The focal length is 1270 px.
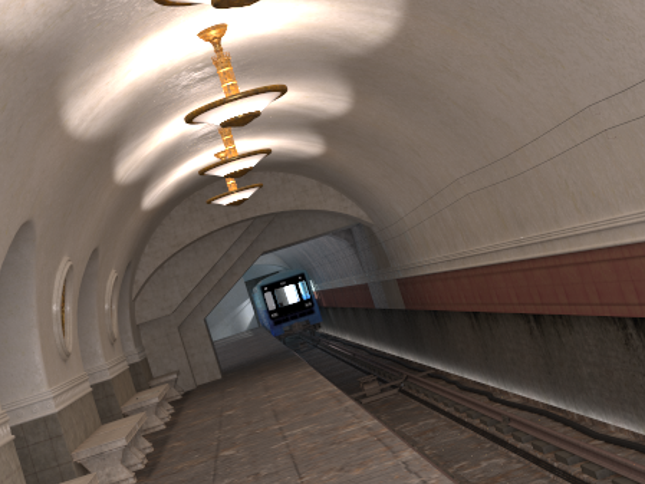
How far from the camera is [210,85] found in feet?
48.4

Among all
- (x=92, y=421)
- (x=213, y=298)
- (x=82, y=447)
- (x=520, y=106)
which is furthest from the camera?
(x=213, y=298)

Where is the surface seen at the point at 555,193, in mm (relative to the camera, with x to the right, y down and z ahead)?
(2321, -491, 12957)

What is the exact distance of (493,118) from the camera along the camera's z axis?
1322cm

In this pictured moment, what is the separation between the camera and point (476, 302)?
1916cm

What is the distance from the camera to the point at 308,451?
1180 centimetres

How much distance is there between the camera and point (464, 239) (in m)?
18.4

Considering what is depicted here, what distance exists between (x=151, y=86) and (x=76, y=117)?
1.66 metres

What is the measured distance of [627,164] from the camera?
1058 centimetres

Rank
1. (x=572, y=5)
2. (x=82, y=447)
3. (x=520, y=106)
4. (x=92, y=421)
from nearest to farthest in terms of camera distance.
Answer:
(x=572, y=5) < (x=520, y=106) < (x=82, y=447) < (x=92, y=421)

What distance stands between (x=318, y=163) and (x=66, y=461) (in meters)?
11.1

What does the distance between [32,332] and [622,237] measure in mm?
6096

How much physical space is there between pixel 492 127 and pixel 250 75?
3.03m

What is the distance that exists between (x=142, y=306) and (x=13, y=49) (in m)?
18.8

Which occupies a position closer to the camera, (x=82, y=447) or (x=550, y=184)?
(x=550, y=184)

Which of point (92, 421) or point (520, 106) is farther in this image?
point (92, 421)

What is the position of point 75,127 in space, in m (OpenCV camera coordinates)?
(-2.31, -1.08, 11.78)

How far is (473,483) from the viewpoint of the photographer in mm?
14078

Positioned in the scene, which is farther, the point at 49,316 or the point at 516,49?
the point at 49,316

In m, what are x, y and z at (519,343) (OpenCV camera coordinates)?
(2.67, 1.39, 17.60)

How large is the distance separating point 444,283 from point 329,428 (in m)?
8.66

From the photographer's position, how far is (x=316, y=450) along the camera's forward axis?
11721 mm

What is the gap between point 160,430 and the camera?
763 inches
